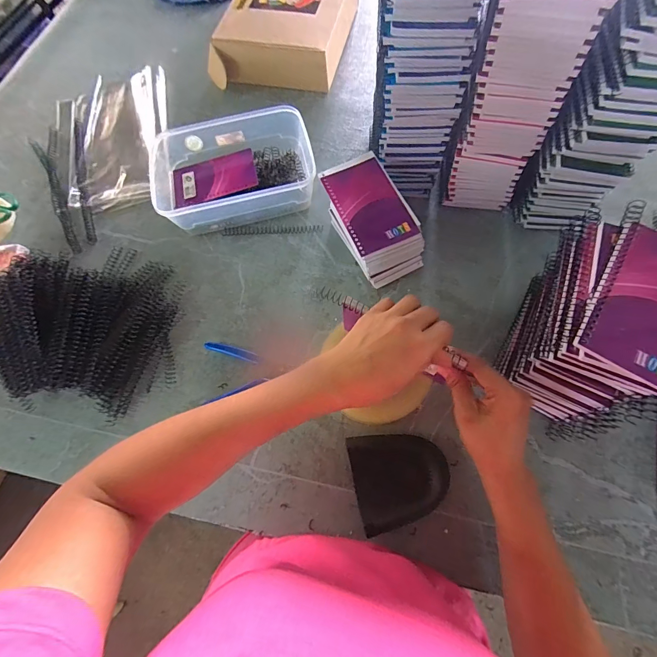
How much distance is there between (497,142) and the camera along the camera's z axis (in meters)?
0.406

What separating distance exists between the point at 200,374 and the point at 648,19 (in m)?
0.581

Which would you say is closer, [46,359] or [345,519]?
[345,519]

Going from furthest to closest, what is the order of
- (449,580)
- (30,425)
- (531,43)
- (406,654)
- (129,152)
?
1. (129,152)
2. (30,425)
3. (449,580)
4. (531,43)
5. (406,654)

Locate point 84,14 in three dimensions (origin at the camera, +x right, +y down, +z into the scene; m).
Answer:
(-0.570, -0.740, 0.815)

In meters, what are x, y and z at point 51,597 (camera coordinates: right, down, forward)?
(-0.147, 0.144, 0.199)

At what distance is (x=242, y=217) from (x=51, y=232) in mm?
310

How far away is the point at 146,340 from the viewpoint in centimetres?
47.1

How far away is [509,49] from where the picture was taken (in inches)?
12.41

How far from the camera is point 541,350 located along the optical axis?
33.0 centimetres

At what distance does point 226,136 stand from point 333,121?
0.643 feet

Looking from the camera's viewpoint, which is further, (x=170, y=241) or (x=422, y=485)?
(x=170, y=241)

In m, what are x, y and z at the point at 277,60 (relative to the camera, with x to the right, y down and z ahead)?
(-0.088, -0.475, 0.598)

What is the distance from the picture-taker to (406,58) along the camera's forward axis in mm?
355

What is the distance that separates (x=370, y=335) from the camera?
10.93 inches

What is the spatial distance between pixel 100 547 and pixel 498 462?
293 mm

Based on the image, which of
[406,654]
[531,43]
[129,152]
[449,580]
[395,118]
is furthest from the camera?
[129,152]

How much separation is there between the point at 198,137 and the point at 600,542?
75.5 centimetres

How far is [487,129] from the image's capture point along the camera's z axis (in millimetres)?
394

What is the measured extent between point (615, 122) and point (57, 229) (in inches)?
30.34

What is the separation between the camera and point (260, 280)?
0.506 meters

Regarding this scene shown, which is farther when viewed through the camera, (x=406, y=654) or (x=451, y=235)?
(x=451, y=235)

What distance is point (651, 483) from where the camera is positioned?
0.376 m
